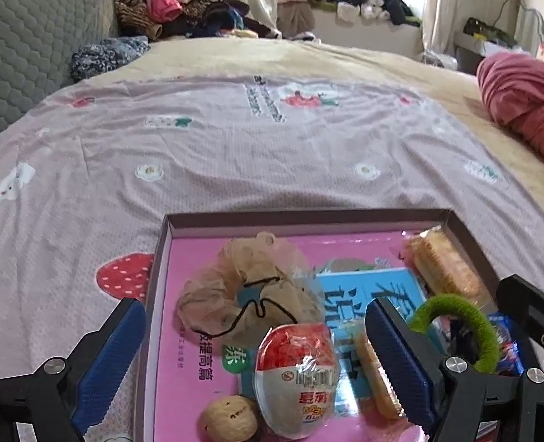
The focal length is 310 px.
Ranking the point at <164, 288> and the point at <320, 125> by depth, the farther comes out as the point at <320, 125>.
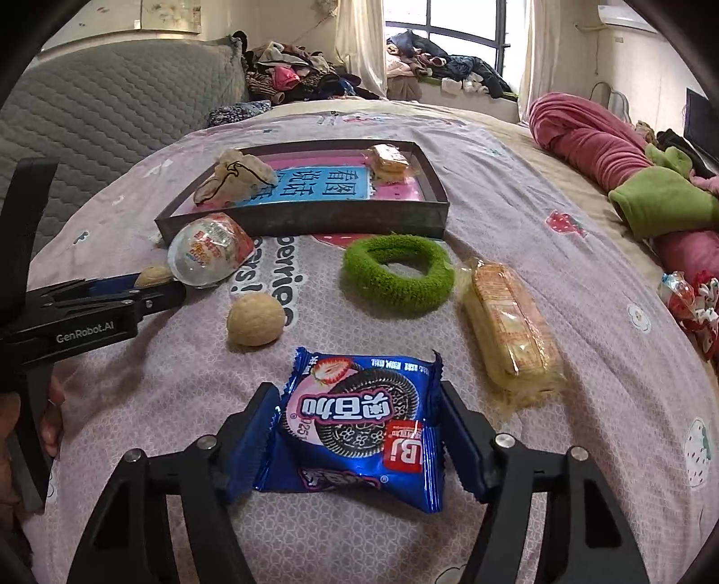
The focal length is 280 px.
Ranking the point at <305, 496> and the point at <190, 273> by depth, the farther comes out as the point at <190, 273>.
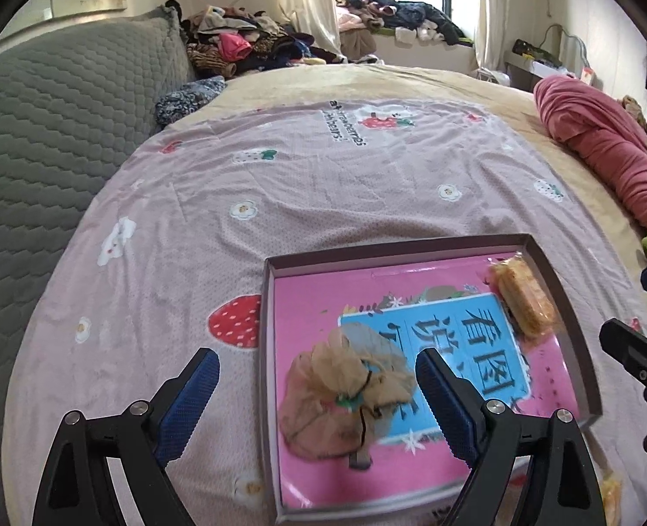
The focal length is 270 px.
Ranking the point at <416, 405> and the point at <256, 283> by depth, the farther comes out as the point at <256, 283>.
